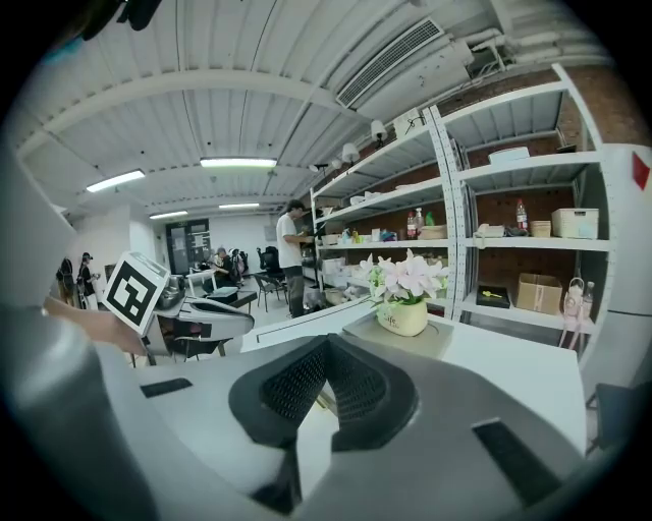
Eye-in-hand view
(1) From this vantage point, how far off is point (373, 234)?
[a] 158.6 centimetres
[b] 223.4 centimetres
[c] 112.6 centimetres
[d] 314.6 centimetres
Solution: a
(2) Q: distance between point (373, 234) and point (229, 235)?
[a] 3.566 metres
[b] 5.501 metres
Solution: b
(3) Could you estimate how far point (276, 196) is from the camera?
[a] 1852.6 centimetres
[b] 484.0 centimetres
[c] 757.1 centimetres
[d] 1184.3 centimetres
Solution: b
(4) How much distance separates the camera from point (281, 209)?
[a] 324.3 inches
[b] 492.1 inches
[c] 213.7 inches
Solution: c
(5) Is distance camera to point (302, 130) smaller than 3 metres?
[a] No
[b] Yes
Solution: b
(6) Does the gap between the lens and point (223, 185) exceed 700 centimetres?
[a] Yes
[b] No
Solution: b
